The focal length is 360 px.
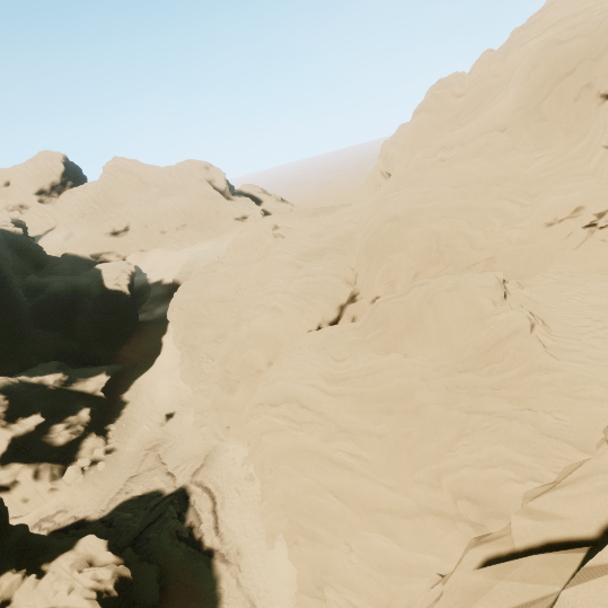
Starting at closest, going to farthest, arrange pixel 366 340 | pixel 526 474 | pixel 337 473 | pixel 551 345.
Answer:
pixel 526 474, pixel 551 345, pixel 337 473, pixel 366 340

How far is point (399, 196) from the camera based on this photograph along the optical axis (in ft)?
91.2

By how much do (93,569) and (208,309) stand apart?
26229 mm

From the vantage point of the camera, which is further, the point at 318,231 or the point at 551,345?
the point at 318,231

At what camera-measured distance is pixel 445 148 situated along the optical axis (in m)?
27.7

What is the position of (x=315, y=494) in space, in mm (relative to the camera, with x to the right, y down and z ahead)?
(590, 10242, 19346)

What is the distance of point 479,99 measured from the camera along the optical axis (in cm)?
2781

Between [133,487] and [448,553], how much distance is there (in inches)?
1099

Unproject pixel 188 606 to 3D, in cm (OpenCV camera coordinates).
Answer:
(-699, 1834, 2161)

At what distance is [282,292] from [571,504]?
78.6 feet

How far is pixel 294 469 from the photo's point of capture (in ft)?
66.7

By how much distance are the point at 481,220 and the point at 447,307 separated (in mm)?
8824

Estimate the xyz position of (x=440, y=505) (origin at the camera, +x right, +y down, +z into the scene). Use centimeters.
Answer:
(582, 864, 1555)

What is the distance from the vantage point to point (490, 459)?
44.4 feet

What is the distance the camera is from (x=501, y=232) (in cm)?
2333

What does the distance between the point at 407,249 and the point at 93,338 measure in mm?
49513

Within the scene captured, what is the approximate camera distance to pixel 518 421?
13.0 m

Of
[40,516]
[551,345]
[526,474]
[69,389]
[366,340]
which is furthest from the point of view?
[69,389]

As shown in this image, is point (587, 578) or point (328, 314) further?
point (328, 314)

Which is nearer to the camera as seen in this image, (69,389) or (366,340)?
(366,340)

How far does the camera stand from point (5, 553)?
19437 mm

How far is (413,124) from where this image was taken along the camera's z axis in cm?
3032

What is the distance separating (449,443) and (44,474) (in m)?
35.4
